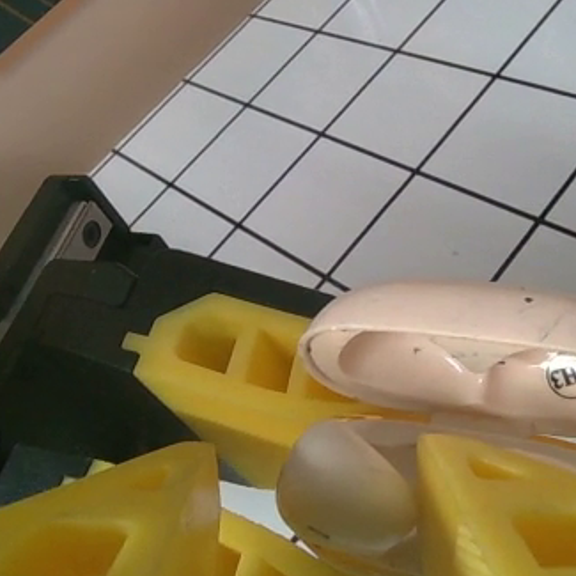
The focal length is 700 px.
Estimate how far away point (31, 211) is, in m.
0.15
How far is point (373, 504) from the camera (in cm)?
8.7
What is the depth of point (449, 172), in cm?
48.3
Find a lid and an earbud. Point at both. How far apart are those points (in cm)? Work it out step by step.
Lid: pixel (477, 355), depth ≈ 9.7 cm
Earbud: pixel (344, 500), depth ≈ 8.8 cm
Offset across the image ≈ 2.5 cm
Depth offset = 9.7 - 8.8 = 0.9 cm
Straight-line distance = √(offset across the image² + depth offset²) = √(2.5² + 0.9²) = 2.7 cm
